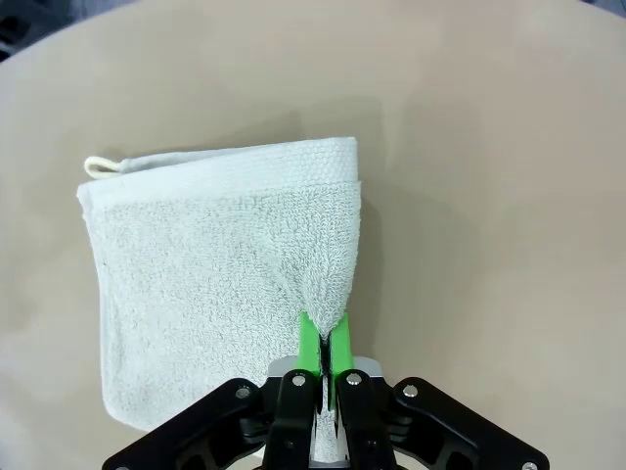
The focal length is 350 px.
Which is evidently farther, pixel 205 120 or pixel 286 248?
pixel 205 120

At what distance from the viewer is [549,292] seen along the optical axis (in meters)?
0.181

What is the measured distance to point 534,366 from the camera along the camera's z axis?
188mm

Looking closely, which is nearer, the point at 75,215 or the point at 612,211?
the point at 612,211

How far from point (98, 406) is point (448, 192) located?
0.321 m

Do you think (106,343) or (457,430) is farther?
(106,343)

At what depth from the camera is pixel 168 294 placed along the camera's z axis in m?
0.170

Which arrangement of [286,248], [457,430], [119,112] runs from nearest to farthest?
[457,430], [286,248], [119,112]

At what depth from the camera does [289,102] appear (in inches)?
7.38

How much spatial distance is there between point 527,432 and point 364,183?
0.210 m

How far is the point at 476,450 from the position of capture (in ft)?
0.231

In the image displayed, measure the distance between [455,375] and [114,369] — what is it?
21.3cm

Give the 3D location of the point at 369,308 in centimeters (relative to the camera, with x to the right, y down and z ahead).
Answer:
(3.1, 3.8, 19.8)

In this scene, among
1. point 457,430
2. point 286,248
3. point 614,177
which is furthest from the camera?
point 614,177

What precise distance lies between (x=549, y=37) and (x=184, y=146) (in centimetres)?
23.7

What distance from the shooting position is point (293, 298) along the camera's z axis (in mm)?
147

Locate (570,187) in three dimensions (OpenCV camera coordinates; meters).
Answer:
(0.152, -0.032, 0.170)

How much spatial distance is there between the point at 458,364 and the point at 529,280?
0.218ft

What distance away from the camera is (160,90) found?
197 millimetres

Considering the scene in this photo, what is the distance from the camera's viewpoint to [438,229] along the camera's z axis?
0.186 metres

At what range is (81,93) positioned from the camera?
206 millimetres

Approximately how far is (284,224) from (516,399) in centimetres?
19.2

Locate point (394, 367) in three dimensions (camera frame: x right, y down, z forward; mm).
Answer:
(49, 76, 202)
